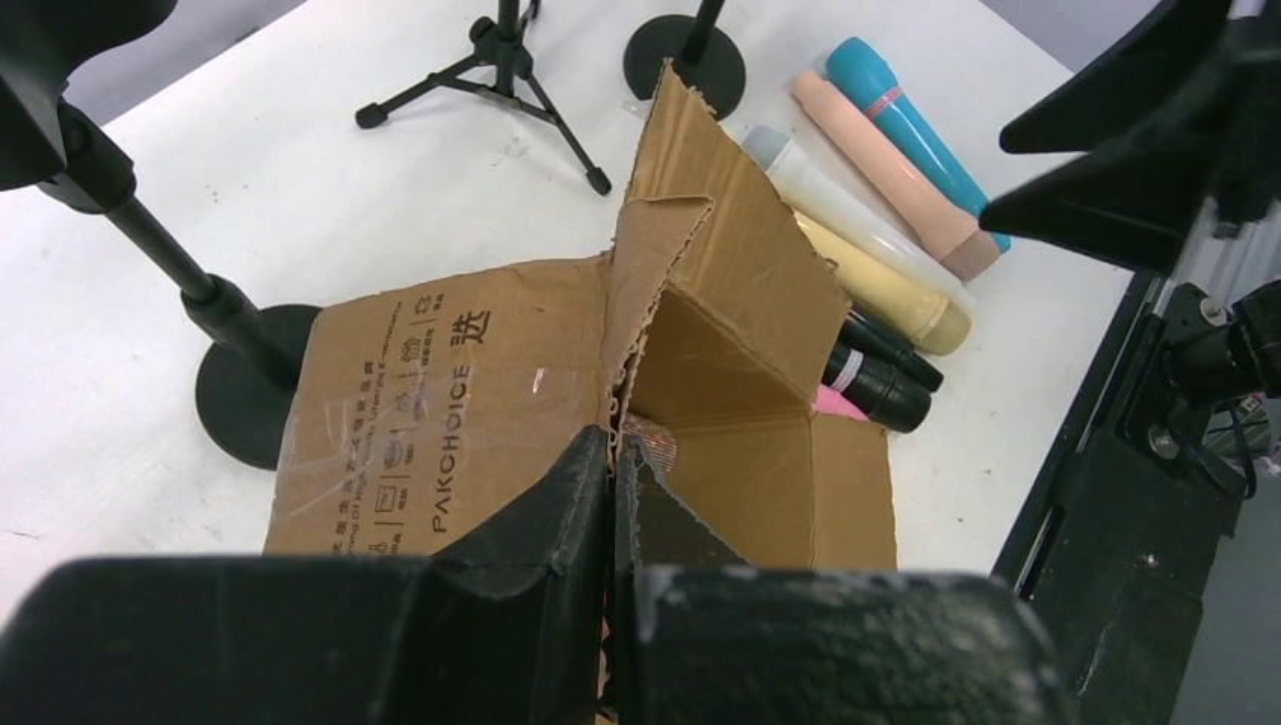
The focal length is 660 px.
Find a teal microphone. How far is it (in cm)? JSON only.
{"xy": [860, 74], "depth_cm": 57.4}
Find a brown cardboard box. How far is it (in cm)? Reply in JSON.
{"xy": [464, 366], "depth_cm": 19.7}
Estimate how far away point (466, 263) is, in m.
0.480
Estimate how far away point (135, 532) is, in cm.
38.1
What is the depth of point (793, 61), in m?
0.613
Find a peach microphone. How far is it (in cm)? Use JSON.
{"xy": [958, 242], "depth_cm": 52.3}
